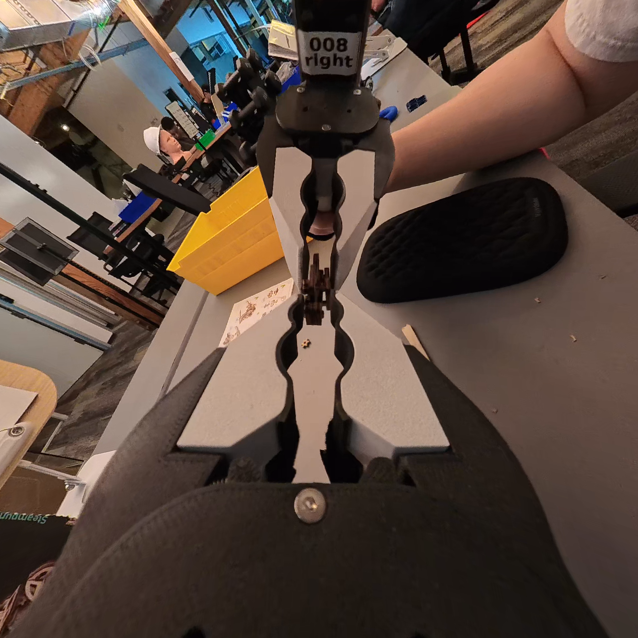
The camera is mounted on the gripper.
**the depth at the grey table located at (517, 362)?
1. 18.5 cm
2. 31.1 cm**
1. 18.5 cm

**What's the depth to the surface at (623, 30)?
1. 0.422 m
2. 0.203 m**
2. 0.203 m

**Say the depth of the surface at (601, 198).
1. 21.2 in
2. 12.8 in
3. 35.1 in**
2. 12.8 in

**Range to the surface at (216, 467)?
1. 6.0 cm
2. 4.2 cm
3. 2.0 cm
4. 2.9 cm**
1. 6.0 cm

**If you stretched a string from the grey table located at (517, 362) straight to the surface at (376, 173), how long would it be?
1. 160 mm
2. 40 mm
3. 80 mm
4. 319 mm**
1. 160 mm

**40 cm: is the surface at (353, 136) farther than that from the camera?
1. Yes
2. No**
2. No

